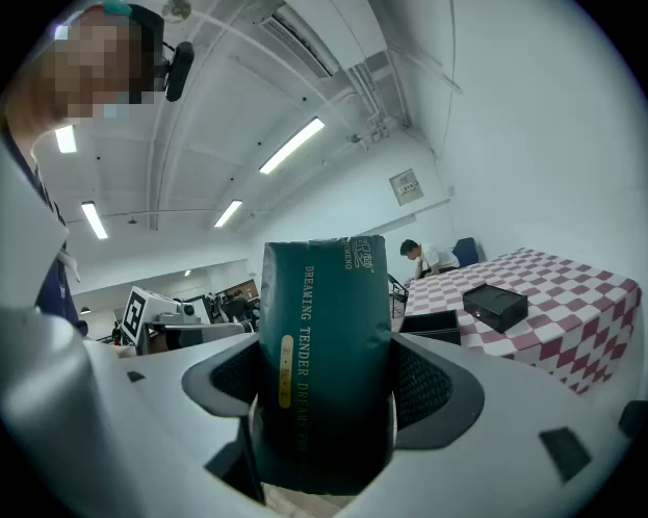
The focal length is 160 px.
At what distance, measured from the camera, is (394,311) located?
92.70 inches

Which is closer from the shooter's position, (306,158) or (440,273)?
(440,273)

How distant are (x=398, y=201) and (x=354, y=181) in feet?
3.206

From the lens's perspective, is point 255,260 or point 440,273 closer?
point 440,273

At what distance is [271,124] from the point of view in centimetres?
189.9

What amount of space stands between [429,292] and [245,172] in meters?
3.445

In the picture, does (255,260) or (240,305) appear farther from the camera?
(255,260)

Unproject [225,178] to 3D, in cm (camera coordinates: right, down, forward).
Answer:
(-199.8, -161.9, 265.4)

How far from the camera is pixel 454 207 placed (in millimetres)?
2063

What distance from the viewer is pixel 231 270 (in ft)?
19.759

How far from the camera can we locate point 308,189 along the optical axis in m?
3.486

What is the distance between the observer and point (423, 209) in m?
2.411

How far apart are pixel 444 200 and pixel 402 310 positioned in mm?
1998

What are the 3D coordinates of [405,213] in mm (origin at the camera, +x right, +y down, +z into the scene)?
(1477, -824, 2600)

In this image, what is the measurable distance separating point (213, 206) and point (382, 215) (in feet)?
12.828

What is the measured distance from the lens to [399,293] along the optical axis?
1967 mm

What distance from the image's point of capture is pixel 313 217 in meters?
3.567
